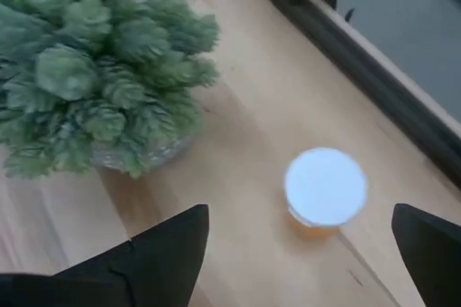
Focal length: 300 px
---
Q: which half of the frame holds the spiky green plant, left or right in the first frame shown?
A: left
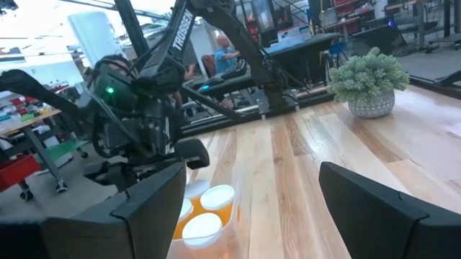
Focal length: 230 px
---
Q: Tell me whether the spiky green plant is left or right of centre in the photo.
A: right
